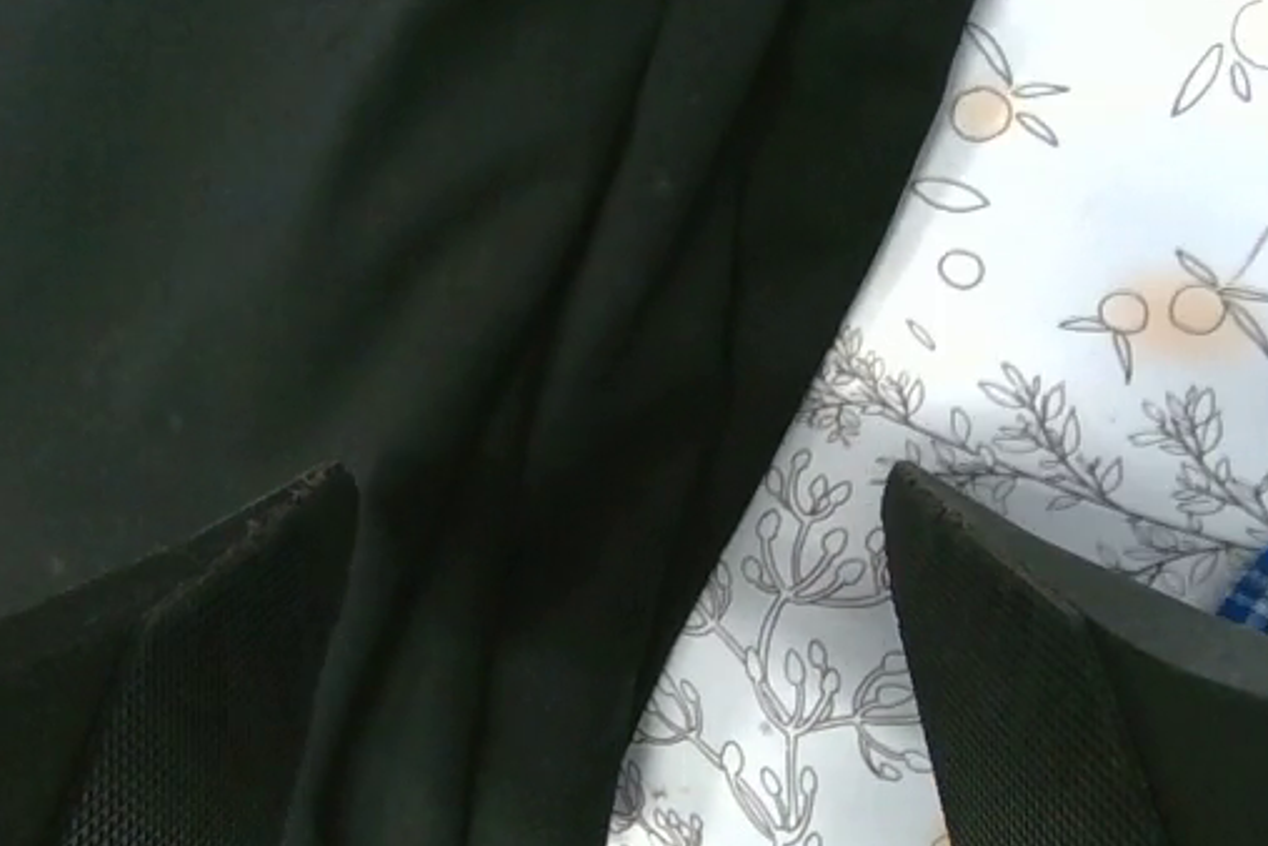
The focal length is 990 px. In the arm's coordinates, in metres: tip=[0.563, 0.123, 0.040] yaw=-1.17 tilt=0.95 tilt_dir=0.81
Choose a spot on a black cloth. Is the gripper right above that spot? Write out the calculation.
Black cloth: at (433, 118)
Going straight down, the gripper lands at: (648, 474)
Gap right in the image ≈ -0.030 m
Gap up in the image ≈ 0.056 m
Image right, in the arm's axes = (cos(yaw), sin(yaw)) = (cos(-1.17), sin(-1.17)) = (0.390, -0.921)
Image up, in the arm's axes = (-sin(yaw), cos(yaw)) = (0.921, 0.390)
Move = gap right · image right + gap up · image up = -0.030 · (0.390, -0.921) + 0.056 · (0.921, 0.390) = (0.040, 0.049) m
Goal = tip + move = (0.563, 0.123) + (0.040, 0.049) = (0.603, 0.172) m
Length of the move = √(0.040² + 0.049²) = 0.063 m
Lined up (within 0.02 m)? 0.063 ≥ 0.02, so no
